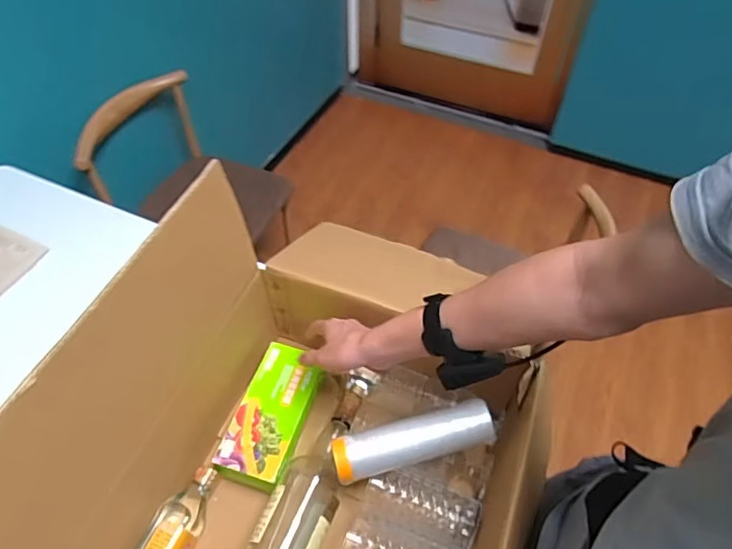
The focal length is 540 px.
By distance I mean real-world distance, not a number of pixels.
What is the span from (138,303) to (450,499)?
0.439 m

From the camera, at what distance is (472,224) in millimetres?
2535

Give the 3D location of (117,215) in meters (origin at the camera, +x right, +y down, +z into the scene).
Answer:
(-0.512, -0.121, 1.108)

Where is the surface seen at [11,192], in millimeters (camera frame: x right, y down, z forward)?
(-736, -170, 1118)

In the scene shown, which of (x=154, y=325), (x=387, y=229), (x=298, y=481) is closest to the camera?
(x=154, y=325)

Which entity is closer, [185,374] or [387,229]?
[185,374]

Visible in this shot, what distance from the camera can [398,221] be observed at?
2.500 meters

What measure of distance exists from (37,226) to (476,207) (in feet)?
6.263

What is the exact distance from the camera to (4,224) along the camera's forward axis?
1.056 m

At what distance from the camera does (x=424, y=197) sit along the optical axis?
2563mm

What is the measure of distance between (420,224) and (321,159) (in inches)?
21.84

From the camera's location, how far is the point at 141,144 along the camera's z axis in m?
1.681

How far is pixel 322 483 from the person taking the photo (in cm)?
71.2

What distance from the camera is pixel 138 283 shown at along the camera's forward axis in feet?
1.697

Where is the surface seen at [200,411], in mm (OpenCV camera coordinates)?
(-234, 194, 762)

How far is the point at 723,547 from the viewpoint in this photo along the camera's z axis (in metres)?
0.307

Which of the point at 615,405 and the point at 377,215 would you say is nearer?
the point at 615,405

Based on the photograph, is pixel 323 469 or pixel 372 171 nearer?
pixel 323 469

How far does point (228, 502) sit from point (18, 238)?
67.8 centimetres

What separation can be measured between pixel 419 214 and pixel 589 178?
87.2 cm

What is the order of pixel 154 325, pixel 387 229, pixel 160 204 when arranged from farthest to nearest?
1. pixel 387 229
2. pixel 160 204
3. pixel 154 325

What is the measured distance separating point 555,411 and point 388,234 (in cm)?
109.3

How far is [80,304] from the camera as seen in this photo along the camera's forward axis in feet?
3.371
